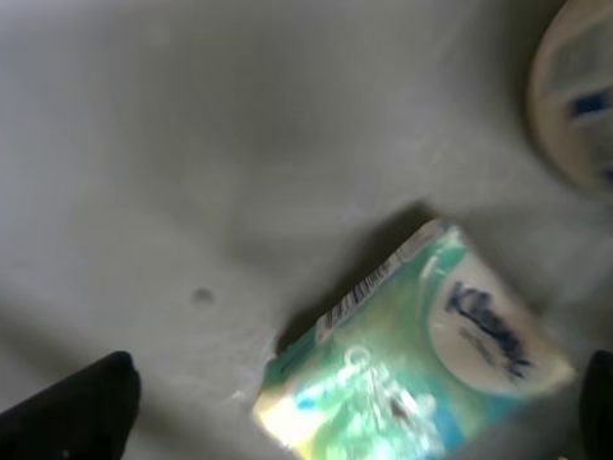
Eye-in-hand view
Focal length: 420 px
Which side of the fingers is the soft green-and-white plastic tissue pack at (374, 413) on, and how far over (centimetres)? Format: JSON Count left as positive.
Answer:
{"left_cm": -1.2}
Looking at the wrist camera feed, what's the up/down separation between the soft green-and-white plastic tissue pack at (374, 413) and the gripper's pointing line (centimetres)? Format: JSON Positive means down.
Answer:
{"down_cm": 2.4}
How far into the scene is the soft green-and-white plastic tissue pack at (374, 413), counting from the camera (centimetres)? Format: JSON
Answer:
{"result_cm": 11.5}
